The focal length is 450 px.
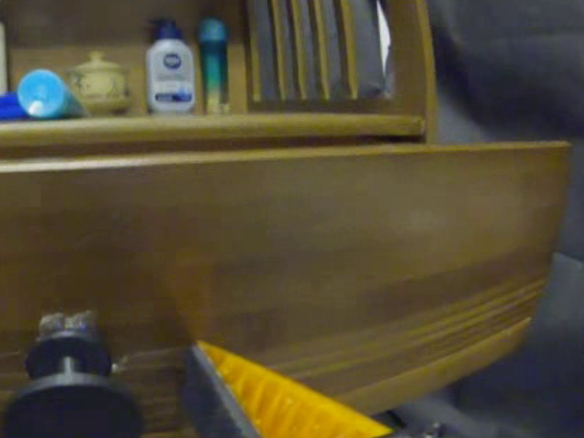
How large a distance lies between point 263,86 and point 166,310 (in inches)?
19.70

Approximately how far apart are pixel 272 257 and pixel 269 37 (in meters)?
0.480

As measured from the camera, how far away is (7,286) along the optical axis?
0.385 feet

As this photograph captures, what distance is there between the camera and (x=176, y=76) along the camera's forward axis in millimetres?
534

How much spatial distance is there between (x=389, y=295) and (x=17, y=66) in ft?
1.757

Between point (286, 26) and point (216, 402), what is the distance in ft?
1.611

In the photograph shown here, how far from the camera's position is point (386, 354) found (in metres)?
0.205

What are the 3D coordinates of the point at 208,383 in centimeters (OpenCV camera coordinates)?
(-2.1, 5.7, 13.0)

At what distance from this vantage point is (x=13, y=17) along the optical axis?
1.459 ft

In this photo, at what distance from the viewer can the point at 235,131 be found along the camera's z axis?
0.262m

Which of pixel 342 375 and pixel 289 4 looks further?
pixel 289 4

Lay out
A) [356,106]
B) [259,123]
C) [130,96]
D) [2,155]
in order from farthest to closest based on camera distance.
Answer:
[130,96] → [356,106] → [259,123] → [2,155]

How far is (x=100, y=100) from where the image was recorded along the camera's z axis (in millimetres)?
464

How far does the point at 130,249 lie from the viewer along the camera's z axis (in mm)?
132

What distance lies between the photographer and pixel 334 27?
44.5 cm

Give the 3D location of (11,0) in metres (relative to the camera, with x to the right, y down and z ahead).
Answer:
(-0.332, -0.331, 0.437)

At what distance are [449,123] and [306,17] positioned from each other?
0.556 m

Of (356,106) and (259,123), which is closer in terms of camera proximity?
(259,123)

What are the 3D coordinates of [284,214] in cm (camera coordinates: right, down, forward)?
(-0.2, -0.2, 15.4)

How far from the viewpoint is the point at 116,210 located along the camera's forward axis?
0.413 ft

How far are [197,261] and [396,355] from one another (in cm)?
12.4

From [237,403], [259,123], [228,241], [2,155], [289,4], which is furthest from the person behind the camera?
[289,4]

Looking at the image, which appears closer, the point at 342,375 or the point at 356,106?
the point at 342,375
